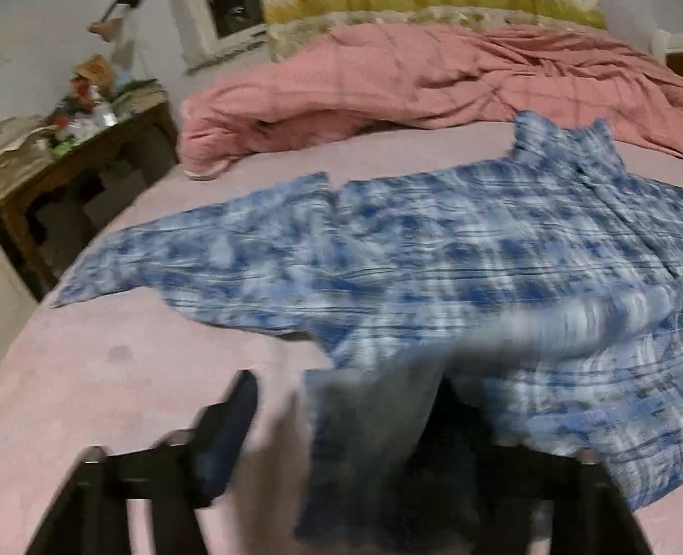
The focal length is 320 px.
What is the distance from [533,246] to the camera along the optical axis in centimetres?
21.9

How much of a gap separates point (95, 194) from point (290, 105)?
1169 mm

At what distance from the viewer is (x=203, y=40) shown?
1074 millimetres

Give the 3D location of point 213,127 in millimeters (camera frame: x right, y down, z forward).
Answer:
(-233, -280, 500)

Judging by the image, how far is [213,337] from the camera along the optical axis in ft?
0.688

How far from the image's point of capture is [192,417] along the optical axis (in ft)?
0.522

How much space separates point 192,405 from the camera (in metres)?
0.166

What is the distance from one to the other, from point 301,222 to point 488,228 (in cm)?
16.1

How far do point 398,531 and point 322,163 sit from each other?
46.0 centimetres

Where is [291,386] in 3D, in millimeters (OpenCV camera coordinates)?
(-28, 61, 168)

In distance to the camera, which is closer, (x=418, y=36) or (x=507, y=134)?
(x=507, y=134)

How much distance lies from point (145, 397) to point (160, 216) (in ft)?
1.215

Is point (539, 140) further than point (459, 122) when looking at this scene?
No

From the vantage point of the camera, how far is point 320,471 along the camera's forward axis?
0.115 metres

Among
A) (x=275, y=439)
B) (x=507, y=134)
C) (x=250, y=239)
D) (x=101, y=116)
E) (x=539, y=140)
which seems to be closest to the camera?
(x=275, y=439)

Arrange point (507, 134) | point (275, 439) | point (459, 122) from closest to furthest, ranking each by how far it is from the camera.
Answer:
point (275, 439) < point (507, 134) < point (459, 122)

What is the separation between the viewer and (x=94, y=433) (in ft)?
0.501

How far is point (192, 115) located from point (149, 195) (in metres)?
0.210

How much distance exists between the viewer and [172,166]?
126.6cm

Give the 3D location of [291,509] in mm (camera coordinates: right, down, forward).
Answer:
(-22, 104, 113)

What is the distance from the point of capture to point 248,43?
990 millimetres

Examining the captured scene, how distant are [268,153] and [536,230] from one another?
50.9cm

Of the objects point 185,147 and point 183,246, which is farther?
point 185,147
